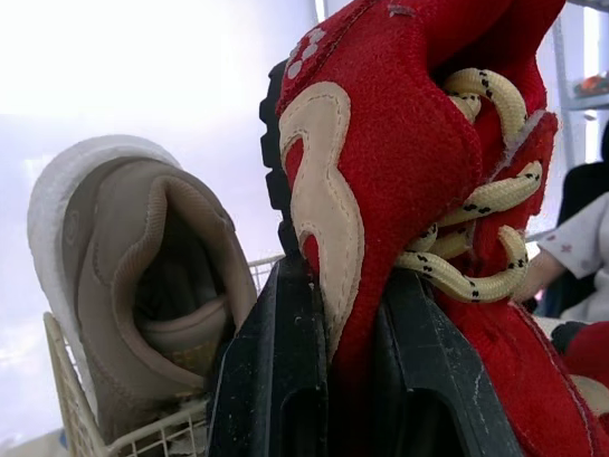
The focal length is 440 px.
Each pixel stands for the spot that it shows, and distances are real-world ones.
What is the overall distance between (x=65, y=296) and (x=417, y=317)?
17.0 cm

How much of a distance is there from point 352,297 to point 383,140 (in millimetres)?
25

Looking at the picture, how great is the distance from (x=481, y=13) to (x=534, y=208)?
3.8cm

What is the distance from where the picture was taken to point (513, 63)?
0.282ft

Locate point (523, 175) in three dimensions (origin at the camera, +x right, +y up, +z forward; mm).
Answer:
(39, 9, 79)

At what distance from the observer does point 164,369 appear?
19.0 cm

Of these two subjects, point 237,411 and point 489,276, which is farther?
point 489,276

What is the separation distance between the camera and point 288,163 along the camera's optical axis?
0.087m

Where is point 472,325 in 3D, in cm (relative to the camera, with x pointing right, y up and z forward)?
(3.1, -1.8, 8.2)

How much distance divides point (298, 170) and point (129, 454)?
0.179 m

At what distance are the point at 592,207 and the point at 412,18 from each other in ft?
3.967

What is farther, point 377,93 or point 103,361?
point 103,361

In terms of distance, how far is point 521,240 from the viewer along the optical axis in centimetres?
8.2

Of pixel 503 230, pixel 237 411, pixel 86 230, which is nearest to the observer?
pixel 237 411

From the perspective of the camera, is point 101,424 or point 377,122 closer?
point 377,122

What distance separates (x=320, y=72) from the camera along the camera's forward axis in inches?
3.39

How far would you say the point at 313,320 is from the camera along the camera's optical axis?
64mm

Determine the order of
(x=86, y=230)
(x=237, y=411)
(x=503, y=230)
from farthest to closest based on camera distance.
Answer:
1. (x=86, y=230)
2. (x=503, y=230)
3. (x=237, y=411)

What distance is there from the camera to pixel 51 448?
1.623 feet

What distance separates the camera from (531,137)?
0.082 metres

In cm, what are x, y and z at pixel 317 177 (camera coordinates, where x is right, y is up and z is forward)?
(0.2, 0.9, 7.5)

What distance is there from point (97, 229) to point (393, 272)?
136 mm

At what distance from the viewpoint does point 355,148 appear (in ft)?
0.234
